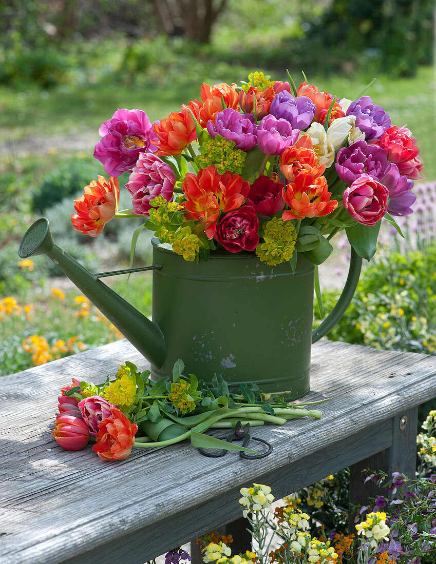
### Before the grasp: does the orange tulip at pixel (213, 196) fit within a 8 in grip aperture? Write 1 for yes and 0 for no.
1

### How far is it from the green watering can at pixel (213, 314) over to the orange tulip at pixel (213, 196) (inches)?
Approximately 7.2 in.

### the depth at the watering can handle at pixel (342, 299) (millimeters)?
Approximately 1563 mm.

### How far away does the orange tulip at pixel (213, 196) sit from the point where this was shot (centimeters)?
Approximately 131.0 cm.

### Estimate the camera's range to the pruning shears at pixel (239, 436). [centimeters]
Approximately 134.5 cm.

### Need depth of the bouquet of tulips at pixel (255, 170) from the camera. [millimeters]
Approximately 1381 mm.

